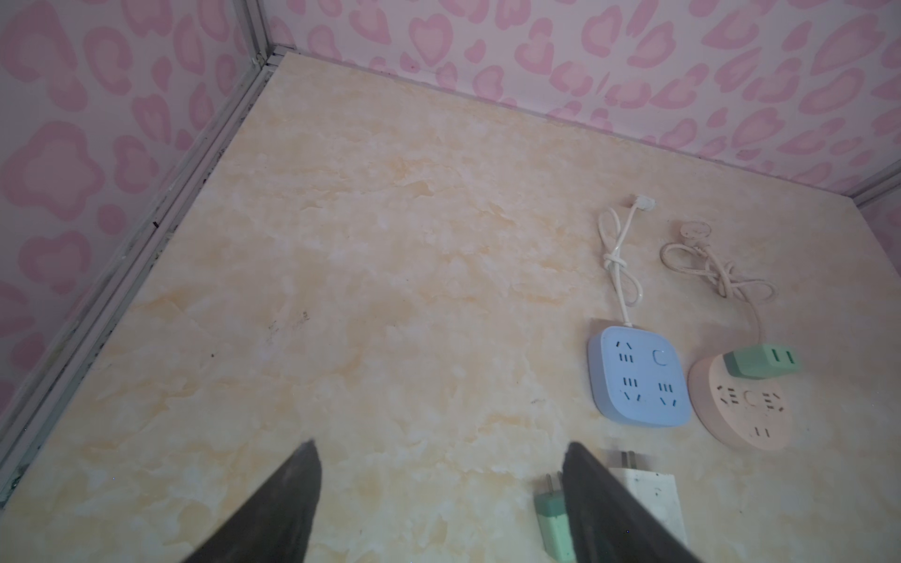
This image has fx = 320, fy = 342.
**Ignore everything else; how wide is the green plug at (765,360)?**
1.4 inches

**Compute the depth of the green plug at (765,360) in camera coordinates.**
13.1 inches

